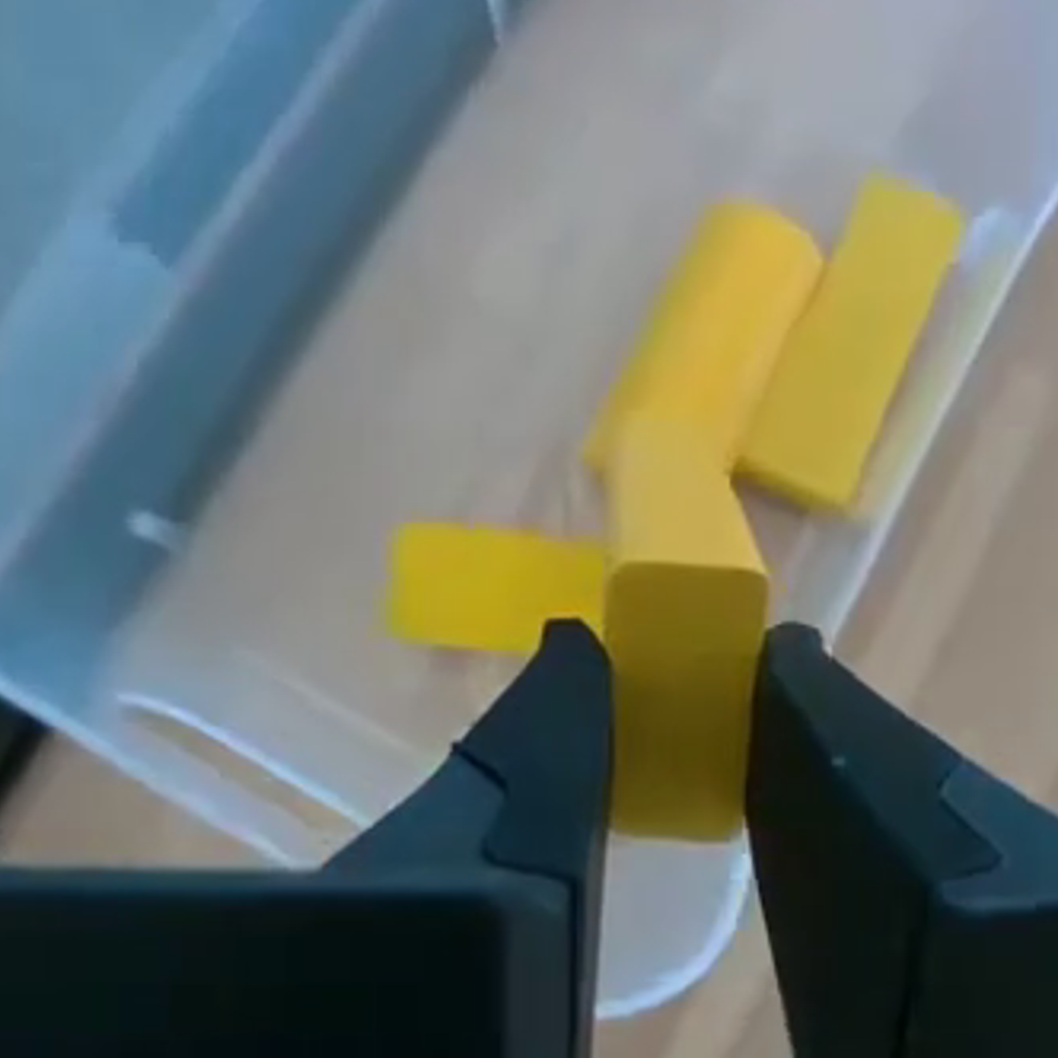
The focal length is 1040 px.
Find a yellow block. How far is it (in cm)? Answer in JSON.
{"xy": [855, 336], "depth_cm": 22.3}
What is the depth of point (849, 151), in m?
0.254
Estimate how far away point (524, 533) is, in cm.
21.9
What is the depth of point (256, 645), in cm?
23.5
